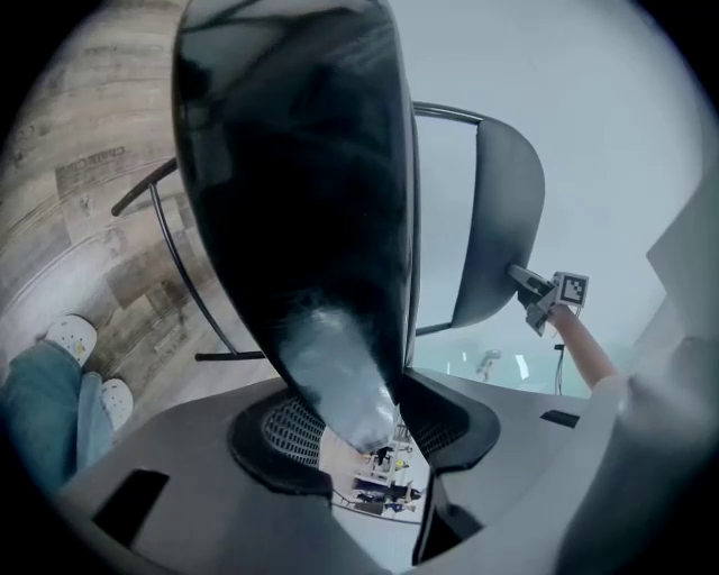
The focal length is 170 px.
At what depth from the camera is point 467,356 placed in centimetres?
75.8

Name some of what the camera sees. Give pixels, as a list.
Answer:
- seat (305, 192)

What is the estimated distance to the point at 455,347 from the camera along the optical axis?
80.7cm

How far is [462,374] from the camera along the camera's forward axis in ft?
2.54

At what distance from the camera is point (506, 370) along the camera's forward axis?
2.538 feet

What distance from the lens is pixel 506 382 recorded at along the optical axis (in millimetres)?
818

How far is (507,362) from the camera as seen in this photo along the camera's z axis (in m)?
0.75
